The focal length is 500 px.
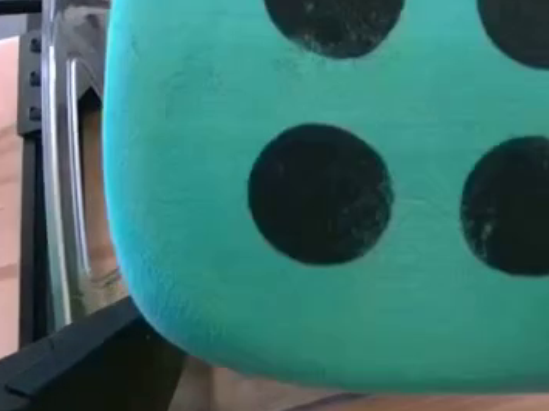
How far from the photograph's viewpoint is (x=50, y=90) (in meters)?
0.245

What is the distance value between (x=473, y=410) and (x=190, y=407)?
0.380ft

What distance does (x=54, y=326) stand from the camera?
0.222 m

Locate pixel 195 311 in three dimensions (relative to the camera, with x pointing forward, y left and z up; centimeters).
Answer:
(6.4, 1.0, -1.3)

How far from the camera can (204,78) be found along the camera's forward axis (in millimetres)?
59

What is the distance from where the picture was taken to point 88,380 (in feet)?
0.234

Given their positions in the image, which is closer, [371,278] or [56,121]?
[371,278]

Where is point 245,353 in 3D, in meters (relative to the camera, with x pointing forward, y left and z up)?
(0.064, 0.004, -0.019)

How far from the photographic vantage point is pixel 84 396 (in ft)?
0.231

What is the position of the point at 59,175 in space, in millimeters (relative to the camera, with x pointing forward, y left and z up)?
(243, 98, 14)

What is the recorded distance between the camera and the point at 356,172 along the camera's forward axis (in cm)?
5.8

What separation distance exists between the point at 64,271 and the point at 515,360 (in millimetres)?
212

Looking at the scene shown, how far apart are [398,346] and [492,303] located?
1.3 cm

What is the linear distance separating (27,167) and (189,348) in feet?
0.714

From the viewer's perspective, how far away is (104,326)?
82mm

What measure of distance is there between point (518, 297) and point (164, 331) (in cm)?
4.4

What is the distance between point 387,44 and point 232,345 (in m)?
0.041

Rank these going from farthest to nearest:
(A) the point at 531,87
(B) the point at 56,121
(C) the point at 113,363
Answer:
(B) the point at 56,121, (C) the point at 113,363, (A) the point at 531,87

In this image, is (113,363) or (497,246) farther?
(113,363)

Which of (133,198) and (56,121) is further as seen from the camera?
(56,121)

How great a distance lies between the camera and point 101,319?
0.085 m

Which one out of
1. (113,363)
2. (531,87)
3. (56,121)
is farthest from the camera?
(56,121)

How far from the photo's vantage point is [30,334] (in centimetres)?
22.7
